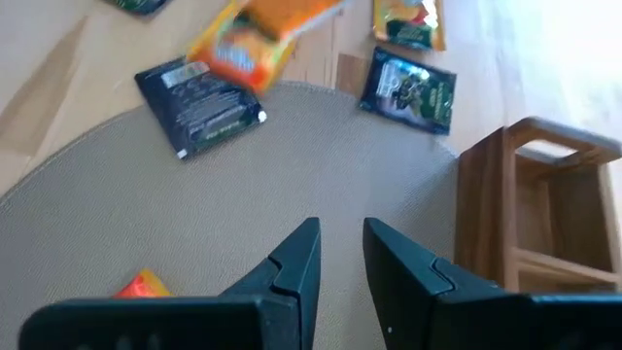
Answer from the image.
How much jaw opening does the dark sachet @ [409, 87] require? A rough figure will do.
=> 0.07 meters.
